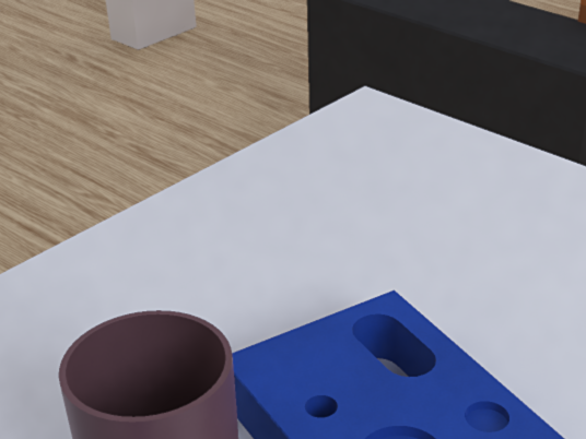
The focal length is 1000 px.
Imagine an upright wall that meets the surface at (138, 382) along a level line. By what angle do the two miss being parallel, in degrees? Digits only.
1
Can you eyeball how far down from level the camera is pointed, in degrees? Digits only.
32
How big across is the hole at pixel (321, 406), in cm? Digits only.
1.2
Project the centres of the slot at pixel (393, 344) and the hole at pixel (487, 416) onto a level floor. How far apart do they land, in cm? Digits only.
5.4
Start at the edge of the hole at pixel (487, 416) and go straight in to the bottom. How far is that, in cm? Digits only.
0.4
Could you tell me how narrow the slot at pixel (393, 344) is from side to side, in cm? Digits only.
2.1
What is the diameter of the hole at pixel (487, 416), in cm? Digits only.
1.7
